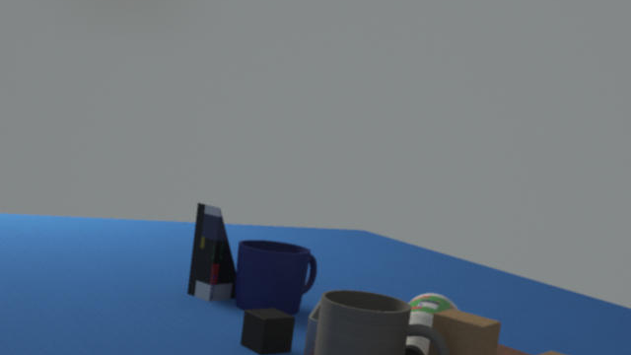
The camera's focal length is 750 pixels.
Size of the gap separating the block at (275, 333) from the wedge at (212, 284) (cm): 17
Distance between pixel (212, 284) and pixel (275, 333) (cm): 22
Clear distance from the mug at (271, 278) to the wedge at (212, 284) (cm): 1
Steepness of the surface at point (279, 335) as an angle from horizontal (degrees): 90
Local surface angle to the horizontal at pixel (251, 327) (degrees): 90
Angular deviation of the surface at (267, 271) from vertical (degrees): 3
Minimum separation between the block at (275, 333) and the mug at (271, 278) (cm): 11
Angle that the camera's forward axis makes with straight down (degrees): 87
